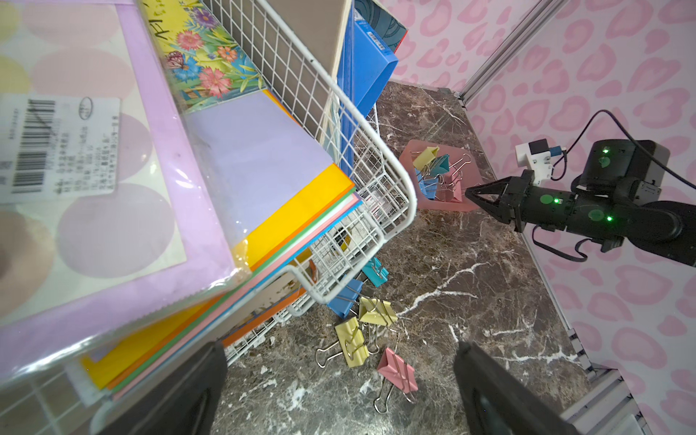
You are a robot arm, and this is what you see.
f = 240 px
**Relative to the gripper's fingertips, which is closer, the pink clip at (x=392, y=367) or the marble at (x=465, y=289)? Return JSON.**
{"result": "pink clip"}

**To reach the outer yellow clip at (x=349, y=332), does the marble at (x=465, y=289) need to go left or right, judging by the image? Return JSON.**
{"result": "left"}

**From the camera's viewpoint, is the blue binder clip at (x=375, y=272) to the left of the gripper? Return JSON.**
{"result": false}

